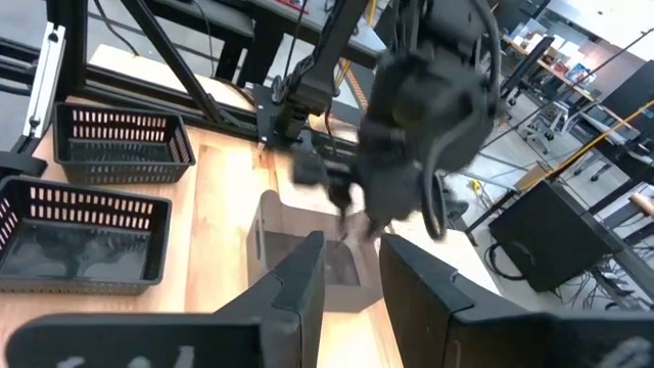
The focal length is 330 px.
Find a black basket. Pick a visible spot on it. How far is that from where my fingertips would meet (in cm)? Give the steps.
Where the fingertips would meet: at (356, 242), depth ~ 10.9 cm
Black basket: at (85, 235), depth ~ 37.3 cm
Ahead = object depth - fingertip depth = 37.3 - 10.9 = 26.4 cm
Right of the fingertips ~ -28.3 cm
Down from the fingertips ~ 3.8 cm
Total distance = sqrt(ahead**2 + right**2 + down**2) = sqrt(26.4**2 + (-28.3)**2 + 3.8**2) = 38.9 cm
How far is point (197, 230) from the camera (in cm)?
44.7
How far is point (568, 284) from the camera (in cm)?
247.2
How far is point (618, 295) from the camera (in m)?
2.276
